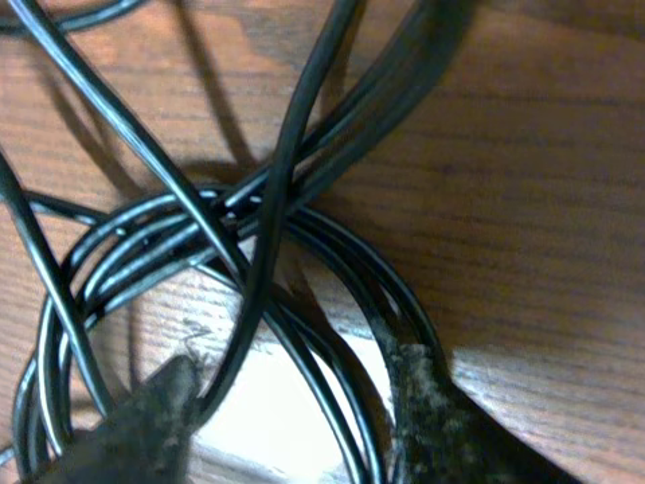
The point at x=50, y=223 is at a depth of 11.9 centimetres.
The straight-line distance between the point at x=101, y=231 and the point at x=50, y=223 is 3.0 centimetres.
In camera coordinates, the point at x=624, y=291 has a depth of 9.2 centimetres.
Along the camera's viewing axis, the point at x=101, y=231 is 10.2 centimetres out.
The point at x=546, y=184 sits 9.1 centimetres from the camera.
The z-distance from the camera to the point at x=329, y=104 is 9.5 centimetres.
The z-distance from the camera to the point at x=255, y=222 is 9.6 centimetres.
